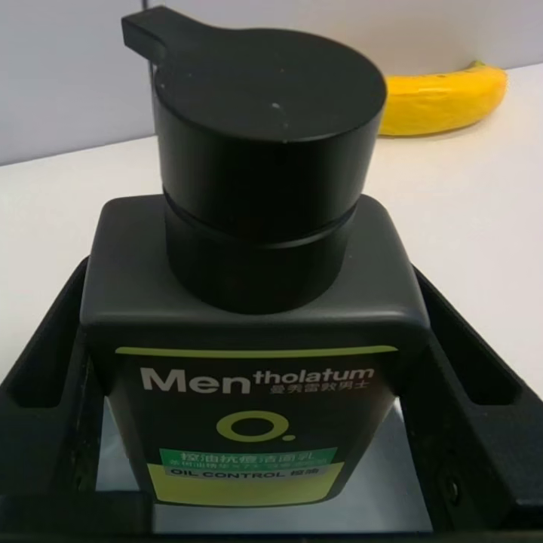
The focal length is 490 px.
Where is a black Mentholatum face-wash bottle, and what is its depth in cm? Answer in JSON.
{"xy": [256, 321], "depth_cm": 8.4}
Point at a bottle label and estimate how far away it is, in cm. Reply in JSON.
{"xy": [253, 419], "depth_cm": 10.4}
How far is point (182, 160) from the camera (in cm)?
6.8
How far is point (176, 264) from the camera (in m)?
0.086
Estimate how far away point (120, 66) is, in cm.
32.2
